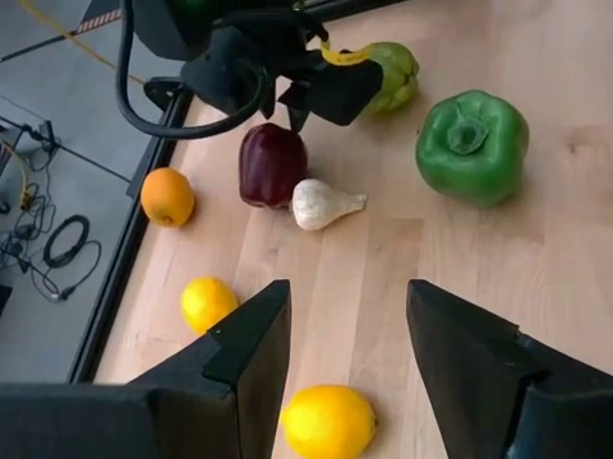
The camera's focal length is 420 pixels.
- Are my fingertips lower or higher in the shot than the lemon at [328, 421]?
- The fingertips are higher in the shot.
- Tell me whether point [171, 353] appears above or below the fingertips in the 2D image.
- In the 2D image, point [171, 353] is below the fingertips.
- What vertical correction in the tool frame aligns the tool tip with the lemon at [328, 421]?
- In the wrist camera image, the vertical offset of the lemon at [328, 421] from the gripper's pointing line is 163 mm down.
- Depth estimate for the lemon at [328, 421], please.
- Relative to the camera, the lemon at [328, 421] sits at a depth of 284 mm.
